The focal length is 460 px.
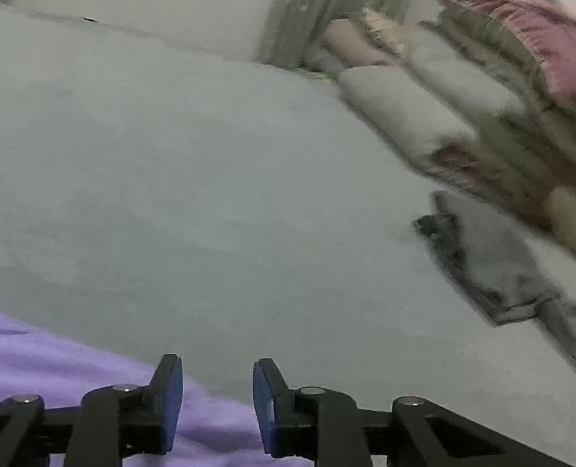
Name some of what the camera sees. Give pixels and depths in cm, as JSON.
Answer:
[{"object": "crumpled grey garment", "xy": [494, 265], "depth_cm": 48.2}]

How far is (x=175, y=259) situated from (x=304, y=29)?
2.26m

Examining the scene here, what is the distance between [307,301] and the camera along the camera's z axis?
0.33 metres

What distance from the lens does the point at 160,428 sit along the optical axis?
0.276ft

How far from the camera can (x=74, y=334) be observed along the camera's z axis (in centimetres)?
21.4

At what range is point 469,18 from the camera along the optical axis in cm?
97.4

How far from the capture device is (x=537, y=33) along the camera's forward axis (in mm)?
725

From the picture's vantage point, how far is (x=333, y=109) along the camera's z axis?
42.68 inches

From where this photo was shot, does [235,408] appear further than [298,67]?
No

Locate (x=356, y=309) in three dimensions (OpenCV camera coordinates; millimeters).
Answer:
(53, 58, 343)

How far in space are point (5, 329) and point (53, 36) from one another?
0.92 m

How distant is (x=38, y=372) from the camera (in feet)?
0.57

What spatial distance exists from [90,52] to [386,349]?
2.651 feet

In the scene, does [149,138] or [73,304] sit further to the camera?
[149,138]

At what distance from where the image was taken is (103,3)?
2052mm

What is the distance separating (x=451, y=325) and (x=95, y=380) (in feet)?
1.00

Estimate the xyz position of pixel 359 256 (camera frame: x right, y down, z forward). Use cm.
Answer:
(6.8, 2.1, 42.7)
